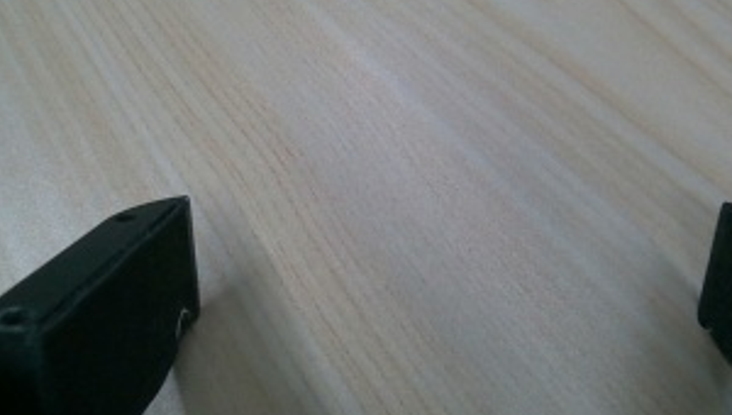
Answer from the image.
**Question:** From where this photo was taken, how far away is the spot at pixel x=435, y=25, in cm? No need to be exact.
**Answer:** 13 centimeters, roughly.

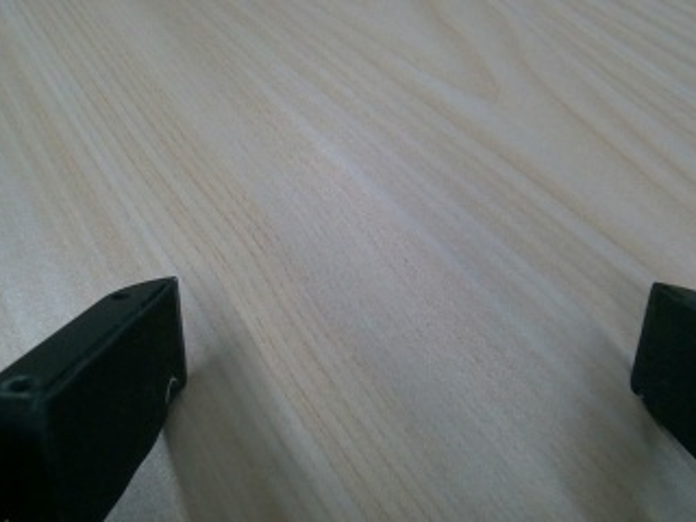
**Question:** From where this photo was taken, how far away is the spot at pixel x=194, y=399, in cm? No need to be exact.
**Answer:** 10 centimeters, roughly.

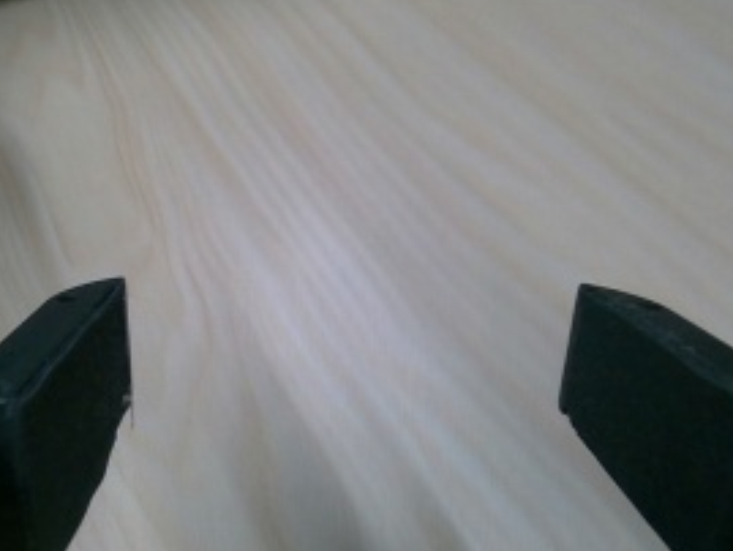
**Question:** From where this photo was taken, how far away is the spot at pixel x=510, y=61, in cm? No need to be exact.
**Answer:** 24 centimeters, roughly.

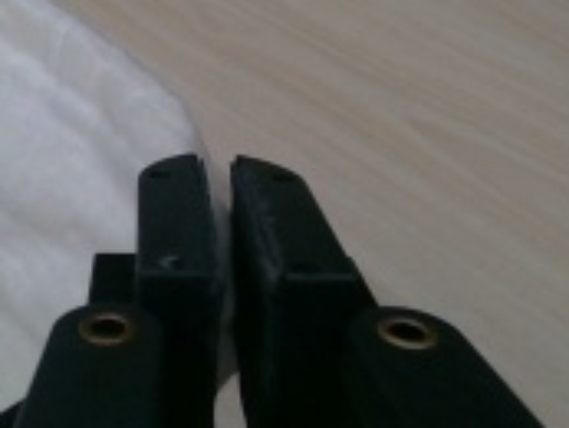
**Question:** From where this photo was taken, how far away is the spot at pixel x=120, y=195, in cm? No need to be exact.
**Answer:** 12 centimeters, roughly.

